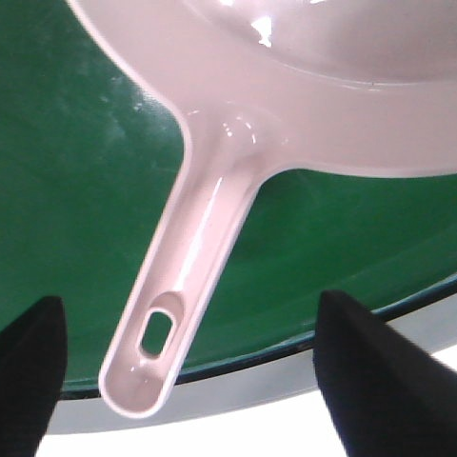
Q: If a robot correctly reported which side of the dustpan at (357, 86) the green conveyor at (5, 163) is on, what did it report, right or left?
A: left
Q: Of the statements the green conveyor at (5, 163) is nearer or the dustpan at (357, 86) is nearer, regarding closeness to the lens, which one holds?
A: the dustpan is nearer
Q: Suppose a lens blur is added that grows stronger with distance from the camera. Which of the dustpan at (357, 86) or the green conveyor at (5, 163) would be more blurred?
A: the green conveyor
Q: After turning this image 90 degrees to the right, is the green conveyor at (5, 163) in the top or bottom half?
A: top
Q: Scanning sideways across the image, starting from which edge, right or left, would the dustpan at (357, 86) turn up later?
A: left
